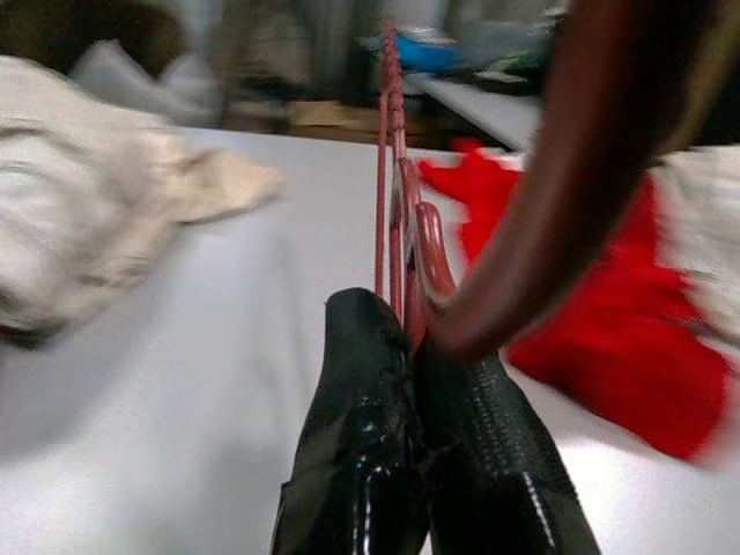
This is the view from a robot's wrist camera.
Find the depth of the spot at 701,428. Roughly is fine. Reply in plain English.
It's roughly 294 millimeters from the lens.
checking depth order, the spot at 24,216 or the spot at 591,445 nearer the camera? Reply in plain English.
Closer: the spot at 24,216
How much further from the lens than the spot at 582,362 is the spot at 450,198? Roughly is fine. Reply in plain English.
Something like 295 millimeters.
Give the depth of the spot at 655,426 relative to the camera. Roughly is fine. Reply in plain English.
It's roughly 296 millimeters from the lens.
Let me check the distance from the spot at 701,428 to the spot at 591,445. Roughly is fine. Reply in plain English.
Around 73 millimeters.
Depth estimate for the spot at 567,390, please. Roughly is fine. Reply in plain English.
Somewhere near 324 millimeters.
